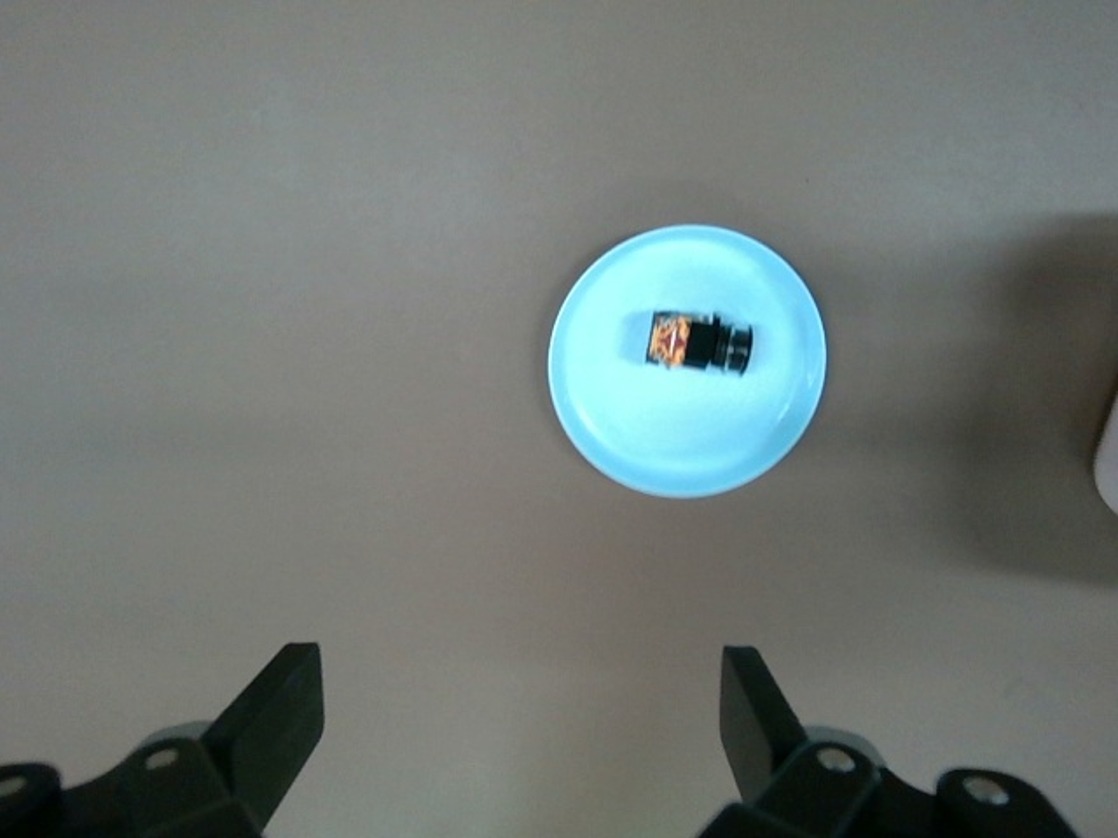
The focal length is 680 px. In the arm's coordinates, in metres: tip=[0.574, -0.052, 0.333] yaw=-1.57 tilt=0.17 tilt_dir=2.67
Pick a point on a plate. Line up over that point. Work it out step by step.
Plate: at (682, 432)
Going straight down, the gripper lands at: (586, 403)
Error right in the image ≈ 0.068 m
Error up in the image ≈ -0.022 m
Image right, in the arm's axes = (cos(yaw), sin(yaw)) = (cos(-1.57), sin(-1.57)) = (0.001, -1.000)
Image up, in the arm's axes = (-sin(yaw), cos(yaw)) = (1.000, 0.001)
Move = error right · image right + error up · image up = 0.068 · (0.001, -1.000) + (-0.022) · (1.000, 0.001) = (-0.022, -0.068) m
Target = tip + move = (0.574, -0.052) + (-0.022, -0.068) = (0.552, -0.120) m
Length of the move = √((-0.022)² + (-0.068)²) = 0.071 m
Lined up already (within 0.02 m)? 0.071 ≥ 0.02, so no
